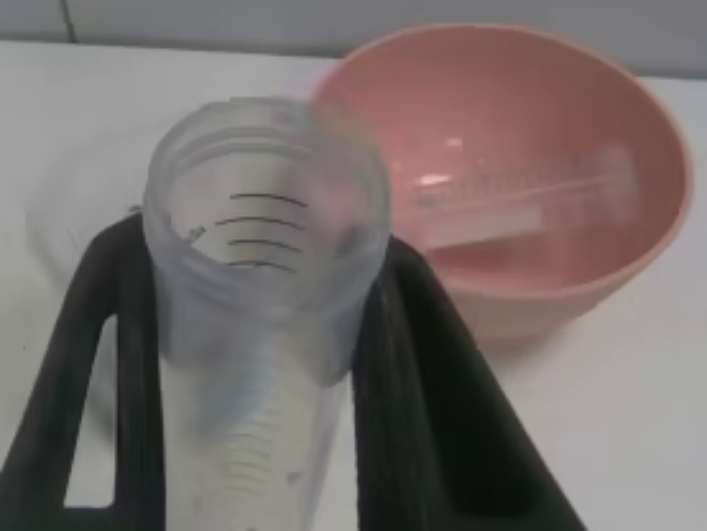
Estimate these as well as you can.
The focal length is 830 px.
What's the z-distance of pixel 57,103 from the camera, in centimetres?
It's roughly 44.3cm from the lens.
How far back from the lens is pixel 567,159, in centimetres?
39.9cm.
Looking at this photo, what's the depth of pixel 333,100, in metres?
I'd say 0.365m.
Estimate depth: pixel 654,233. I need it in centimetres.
Looks like 33.4cm.
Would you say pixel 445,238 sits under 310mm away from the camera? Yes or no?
No.
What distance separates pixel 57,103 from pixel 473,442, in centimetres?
About 41.0cm.
